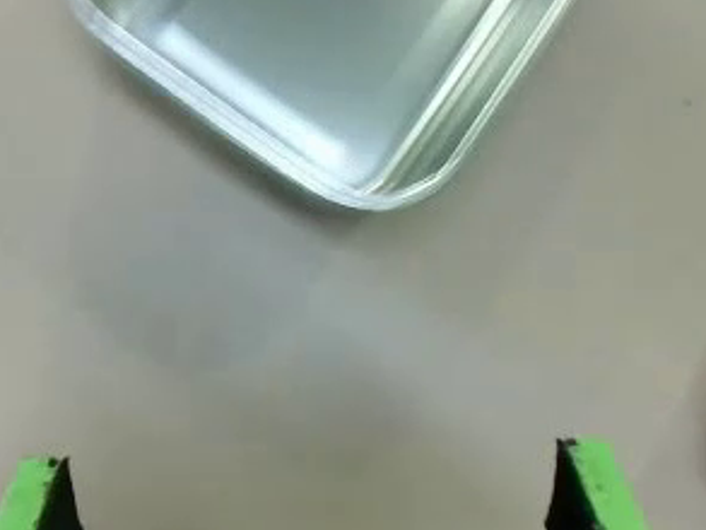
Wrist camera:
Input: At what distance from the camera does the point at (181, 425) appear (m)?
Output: Maybe 0.262 m.
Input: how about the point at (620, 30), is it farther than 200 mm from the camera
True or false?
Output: true
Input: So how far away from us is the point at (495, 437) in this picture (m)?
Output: I'd say 0.282 m.
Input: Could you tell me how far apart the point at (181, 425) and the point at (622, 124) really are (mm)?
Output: It's about 186 mm.
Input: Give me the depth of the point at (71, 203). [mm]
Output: Estimated at 261 mm.
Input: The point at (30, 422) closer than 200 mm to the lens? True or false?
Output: false
